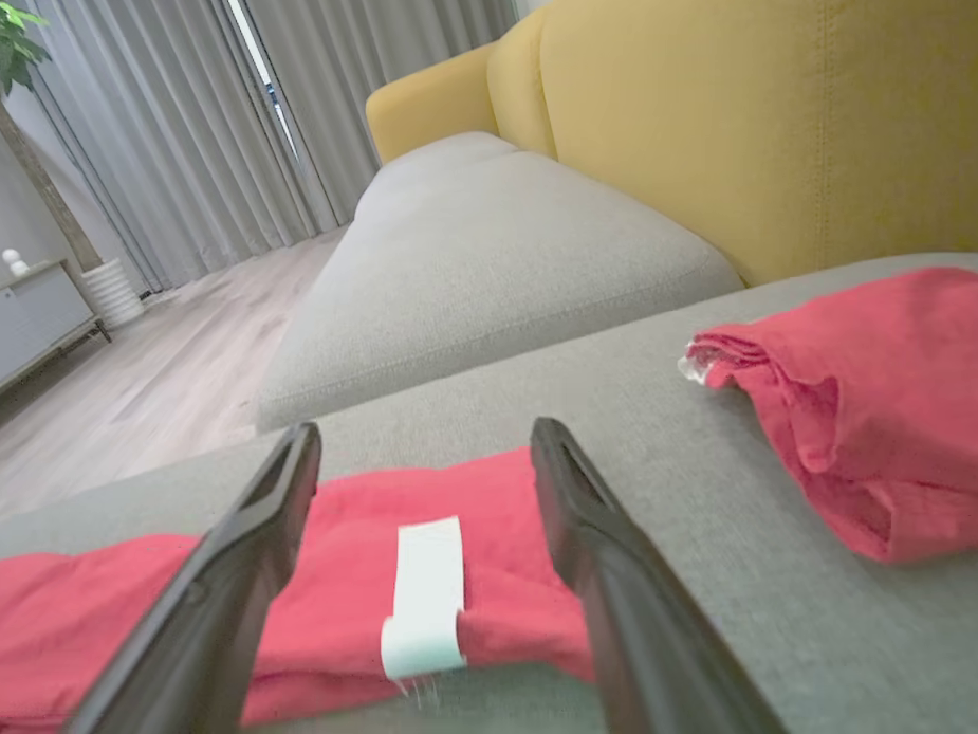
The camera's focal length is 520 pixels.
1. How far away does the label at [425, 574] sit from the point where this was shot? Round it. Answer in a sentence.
The label at [425, 574] has a depth from the camera of 0.18 metres.
